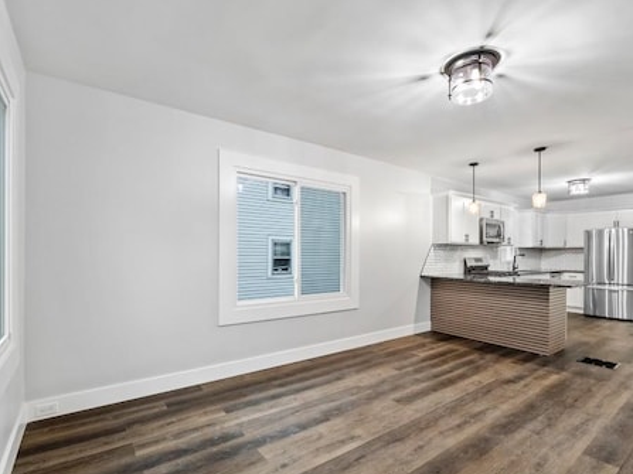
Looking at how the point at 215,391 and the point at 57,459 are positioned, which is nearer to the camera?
the point at 57,459

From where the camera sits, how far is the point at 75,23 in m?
2.07

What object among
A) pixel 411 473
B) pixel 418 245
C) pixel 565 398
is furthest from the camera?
pixel 418 245

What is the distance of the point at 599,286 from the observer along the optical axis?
6.39 m

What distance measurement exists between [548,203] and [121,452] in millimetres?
8826

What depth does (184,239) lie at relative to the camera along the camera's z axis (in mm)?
3144

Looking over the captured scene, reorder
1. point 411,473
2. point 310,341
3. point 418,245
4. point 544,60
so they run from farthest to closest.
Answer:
point 418,245 > point 310,341 > point 544,60 > point 411,473

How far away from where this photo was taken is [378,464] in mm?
1934

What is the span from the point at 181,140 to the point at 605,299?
7.70 meters

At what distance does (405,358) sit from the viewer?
3877 mm

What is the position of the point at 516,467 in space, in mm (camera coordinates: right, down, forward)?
(1151, 1329, 1873)

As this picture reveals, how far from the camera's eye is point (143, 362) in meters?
2.90

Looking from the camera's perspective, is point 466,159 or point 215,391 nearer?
point 215,391

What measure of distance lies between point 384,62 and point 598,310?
6952 millimetres

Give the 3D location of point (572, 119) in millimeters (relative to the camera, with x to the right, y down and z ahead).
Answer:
(2409, -1090, 3192)

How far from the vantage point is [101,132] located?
2.82 metres

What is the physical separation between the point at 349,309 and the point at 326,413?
5.94 feet

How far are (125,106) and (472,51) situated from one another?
2653 millimetres

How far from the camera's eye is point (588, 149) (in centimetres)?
405

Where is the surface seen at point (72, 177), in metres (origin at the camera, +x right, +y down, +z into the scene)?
(-1.84, -0.44, 2.70)

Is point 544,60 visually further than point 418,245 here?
No

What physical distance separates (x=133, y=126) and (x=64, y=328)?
1682mm

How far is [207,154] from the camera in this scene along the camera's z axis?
3314 millimetres
